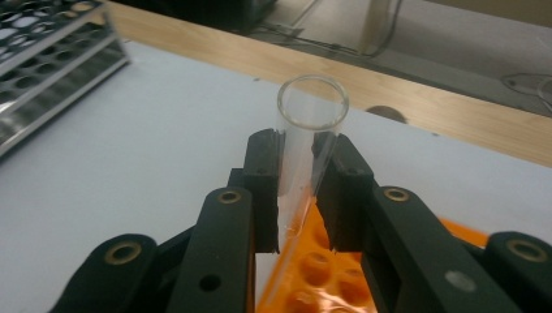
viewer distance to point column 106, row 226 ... 225 mm
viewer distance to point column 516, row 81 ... 1393 mm
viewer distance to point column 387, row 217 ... 66 mm
